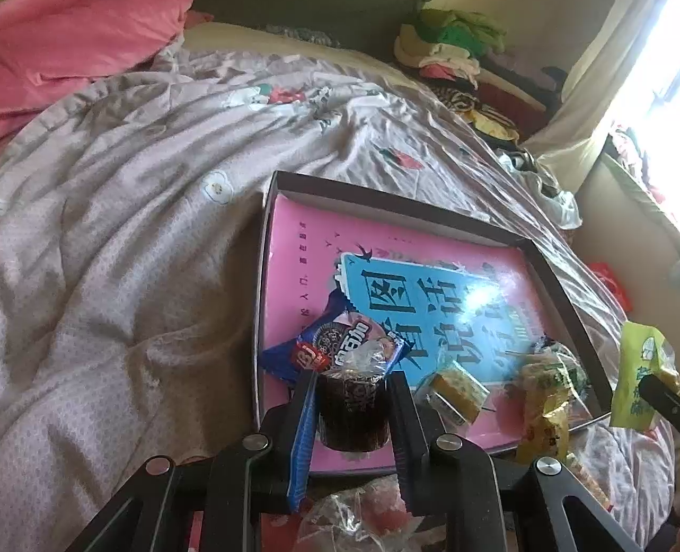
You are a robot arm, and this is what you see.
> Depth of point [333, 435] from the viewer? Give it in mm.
113 millimeters.
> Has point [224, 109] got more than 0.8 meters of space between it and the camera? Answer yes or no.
No.
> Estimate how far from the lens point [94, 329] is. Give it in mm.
144 millimeters.
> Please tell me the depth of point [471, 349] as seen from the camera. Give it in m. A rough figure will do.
0.23 meters.
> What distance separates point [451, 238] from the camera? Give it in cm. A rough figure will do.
33 centimeters.
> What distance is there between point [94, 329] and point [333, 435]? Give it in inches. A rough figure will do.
6 inches.
